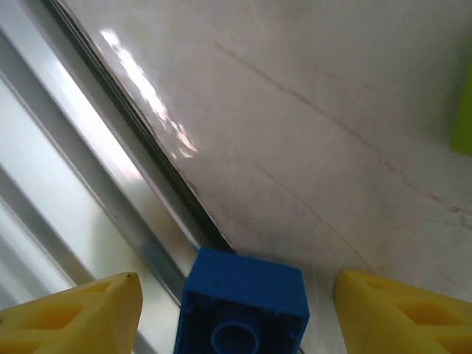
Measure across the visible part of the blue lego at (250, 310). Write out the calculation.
Actual span ≈ 3.2 cm
Opposite edges: (182, 299), (307, 319)
Span in the image = √((307 - 182)² + (319 - 299)²) = 127 px
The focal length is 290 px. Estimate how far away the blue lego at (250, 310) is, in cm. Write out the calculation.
Distance from the camera = focal length · actual span / span in the image = 290 · 3.2 / 127 = 7.3 cm
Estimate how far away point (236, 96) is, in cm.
7.8
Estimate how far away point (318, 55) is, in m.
0.073
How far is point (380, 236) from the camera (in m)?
0.085
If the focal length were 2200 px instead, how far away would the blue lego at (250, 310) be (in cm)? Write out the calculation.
Distance from the camera = focal length · actual span / span in the image = 2200 · 3.2 / 127 = 55.4 cm
